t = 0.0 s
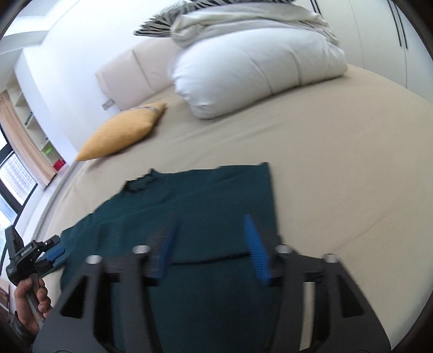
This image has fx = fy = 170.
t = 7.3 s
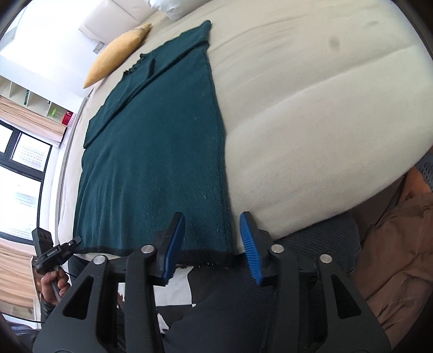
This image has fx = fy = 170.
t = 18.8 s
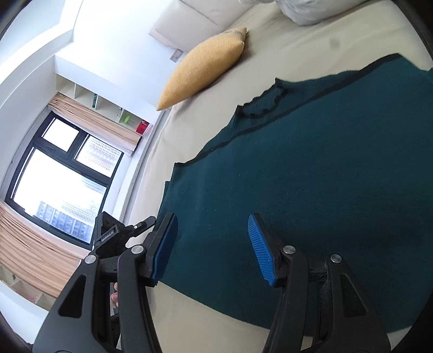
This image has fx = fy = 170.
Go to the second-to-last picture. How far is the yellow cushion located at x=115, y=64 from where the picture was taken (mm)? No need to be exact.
Depth: 632 mm.

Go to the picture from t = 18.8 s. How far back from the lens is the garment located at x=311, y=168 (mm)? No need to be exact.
Approximately 156 mm.

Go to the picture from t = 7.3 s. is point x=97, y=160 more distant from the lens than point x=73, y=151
Nope

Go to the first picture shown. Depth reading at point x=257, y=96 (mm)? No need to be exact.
435 mm or so.

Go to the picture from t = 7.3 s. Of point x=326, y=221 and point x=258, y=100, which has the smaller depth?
Point x=326, y=221 is nearer.

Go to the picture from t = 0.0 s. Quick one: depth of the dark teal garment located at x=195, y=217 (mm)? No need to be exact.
Around 256 mm.

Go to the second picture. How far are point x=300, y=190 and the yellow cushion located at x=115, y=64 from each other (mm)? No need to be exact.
Somewhere around 980 mm.

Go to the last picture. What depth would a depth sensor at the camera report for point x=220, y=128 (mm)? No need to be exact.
Roughly 382 mm.

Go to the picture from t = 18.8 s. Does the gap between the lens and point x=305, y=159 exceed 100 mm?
Yep

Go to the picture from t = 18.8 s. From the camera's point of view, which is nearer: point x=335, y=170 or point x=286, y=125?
That would be point x=335, y=170.

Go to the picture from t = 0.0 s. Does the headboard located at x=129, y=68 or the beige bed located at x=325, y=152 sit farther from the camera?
The headboard is the more distant one.

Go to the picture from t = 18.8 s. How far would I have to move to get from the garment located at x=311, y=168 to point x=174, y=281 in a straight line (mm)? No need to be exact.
Just about 289 mm.

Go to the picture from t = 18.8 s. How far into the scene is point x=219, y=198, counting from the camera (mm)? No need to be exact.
The camera is 262 mm from point x=219, y=198.

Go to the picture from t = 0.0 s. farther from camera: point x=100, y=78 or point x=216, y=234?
Point x=100, y=78 is deeper.

